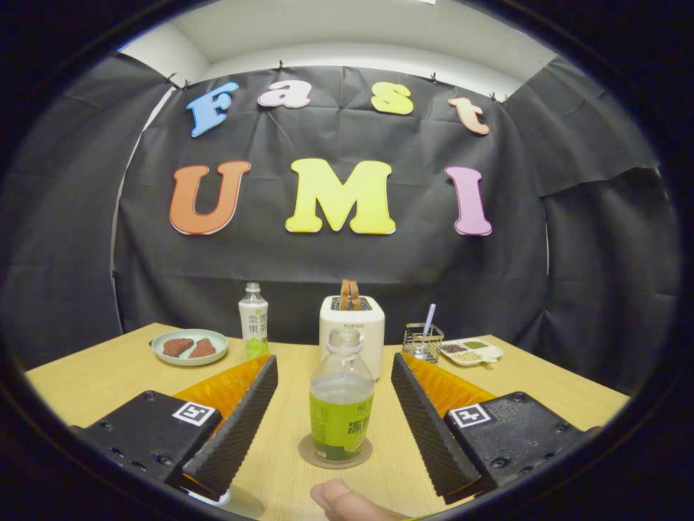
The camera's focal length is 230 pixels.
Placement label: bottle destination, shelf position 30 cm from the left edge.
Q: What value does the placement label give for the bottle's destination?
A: The placement label gives a value of 30 cm from the left edge.
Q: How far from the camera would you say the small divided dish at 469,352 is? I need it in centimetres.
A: 48.9 cm
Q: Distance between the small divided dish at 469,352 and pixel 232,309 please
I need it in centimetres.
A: 68.9 cm
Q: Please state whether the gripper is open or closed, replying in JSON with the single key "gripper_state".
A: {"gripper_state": "open"}
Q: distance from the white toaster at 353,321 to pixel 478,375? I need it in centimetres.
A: 31.9 cm
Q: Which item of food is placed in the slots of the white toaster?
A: Brown slices that resemble bread are in the slots of the white toaster.
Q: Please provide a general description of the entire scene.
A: A light wooden table stands before a black backdrop decorated with colourful letters that read "Fast UMI". Various items are arranged on the table, including bottles with green labels, a white appliance, a plate of brown food and a divided dish. Two black gripper jaws extend into the view from either side, and part of a human hand is visible at the bottom.
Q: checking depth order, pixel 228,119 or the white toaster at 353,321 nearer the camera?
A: The white toaster at 353,321
